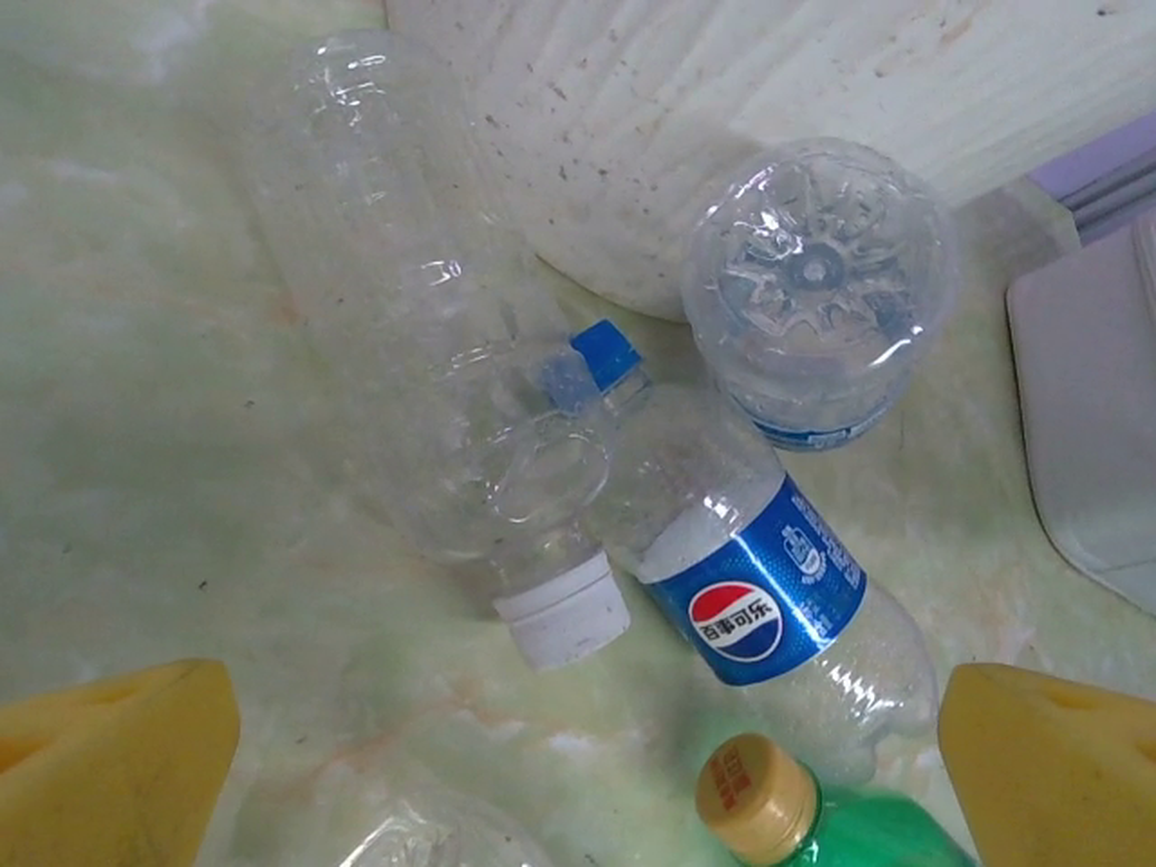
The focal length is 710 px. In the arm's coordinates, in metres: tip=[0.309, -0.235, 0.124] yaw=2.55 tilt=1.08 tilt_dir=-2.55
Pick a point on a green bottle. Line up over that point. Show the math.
Green bottle: pixel (761, 802)
Spot straight below the gripper: (337, 703)
Offset right in the picture: about 0.102 m
Offset up in the picture: about -0.021 m
Picture right, in the arm's axes = (cos(yaw), sin(yaw)) = (cos(2.55), sin(2.55)) = (-0.830, 0.558)
Picture up, in the arm's axes = (-sin(yaw), cos(yaw)) = (-0.558, -0.830)
Move = offset right * picture right + offset up * picture up = 0.102 * (-0.830, 0.558) + (-0.021) * (-0.558, -0.830) = (-0.073, 0.074) m
New position = tip + move = (0.309, -0.235) + (-0.073, 0.074) = (0.236, -0.161) m
Distance to move = sqrt((-0.073)^2 + 0.074^2) = 0.104 m
Lined up before the move (within 0.02 m)? 0.104 >= 0.02, so no
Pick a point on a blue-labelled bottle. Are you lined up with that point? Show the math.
Blue-labelled bottle: pixel (699, 513)
Spot straight below the gripper: (337, 703)
Offset right in the picture: about 0.076 m
Offset up in the picture: about 0.051 m
Picture right, in the arm's axes = (cos(yaw), sin(yaw)) = (cos(2.55), sin(2.55)) = (-0.830, 0.558)
Picture up, in the arm's axes = (-sin(yaw), cos(yaw)) = (-0.558, -0.830)
Move = offset right * picture right + offset up * picture up = 0.076 * (-0.830, 0.558) + 0.051 * (-0.558, -0.830) = (-0.092, 0.000) m
New position = tip + move = (0.309, -0.235) + (-0.092, 0.000) = (0.217, -0.235) m
Distance to move = sqrt((-0.092)^2 + 0.000^2) = 0.092 m
Lined up (within 0.02 m)? 0.092 >= 0.02, so no
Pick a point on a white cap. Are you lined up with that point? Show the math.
White cap: pixel (571, 615)
Spot straight below the gripper: (337, 703)
Offset right in the picture: about 0.040 m
Offset up in the picture: about 0.020 m
Picture right, in the arm's axes = (cos(yaw), sin(yaw)) = (cos(2.55), sin(2.55)) = (-0.830, 0.558)
Picture up, in the arm's axes = (-sin(yaw), cos(yaw)) = (-0.558, -0.830)
Move = offset right * picture right + offset up * picture up = 0.040 * (-0.830, 0.558) + 0.020 * (-0.558, -0.830) = (-0.044, 0.006) m
New position = tip + move = (0.309, -0.235) + (-0.044, 0.006) = (0.265, -0.229) m
Distance to move = sqrt((-0.044)^2 + 0.006^2) = 0.044 m
Lined up (within 0.02 m)? 0.044 >= 0.02, so no
